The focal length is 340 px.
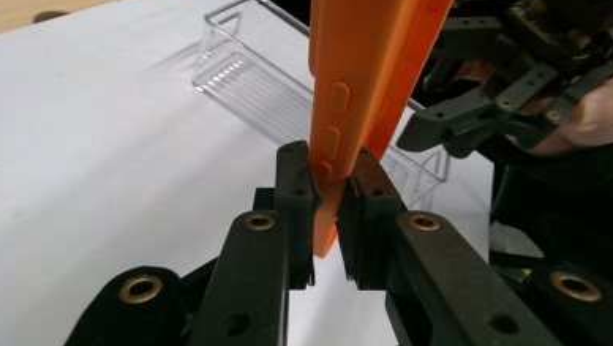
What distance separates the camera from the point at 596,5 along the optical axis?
0.170 meters

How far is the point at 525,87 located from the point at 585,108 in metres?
0.045

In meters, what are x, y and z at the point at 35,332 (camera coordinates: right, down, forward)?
(-0.147, 0.087, 0.182)

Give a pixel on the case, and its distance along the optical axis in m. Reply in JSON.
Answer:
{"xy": [361, 70], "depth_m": 0.068}

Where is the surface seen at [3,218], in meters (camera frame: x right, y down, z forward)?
(-0.187, 0.028, 0.206)

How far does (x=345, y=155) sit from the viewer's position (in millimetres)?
89

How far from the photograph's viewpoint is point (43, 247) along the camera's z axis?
0.207 metres

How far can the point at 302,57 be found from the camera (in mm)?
466

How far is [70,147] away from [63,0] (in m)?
0.220

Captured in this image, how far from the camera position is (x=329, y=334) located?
9.99 inches

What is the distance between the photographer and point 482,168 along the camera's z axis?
497mm

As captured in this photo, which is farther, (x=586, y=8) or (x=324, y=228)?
(x=586, y=8)

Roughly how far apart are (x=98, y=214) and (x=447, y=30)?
0.817 feet

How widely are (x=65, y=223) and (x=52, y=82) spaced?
0.434 feet

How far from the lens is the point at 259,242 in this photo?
0.230ft

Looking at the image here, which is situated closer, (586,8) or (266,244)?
(266,244)

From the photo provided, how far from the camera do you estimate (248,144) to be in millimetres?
331

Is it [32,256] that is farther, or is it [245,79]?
[245,79]
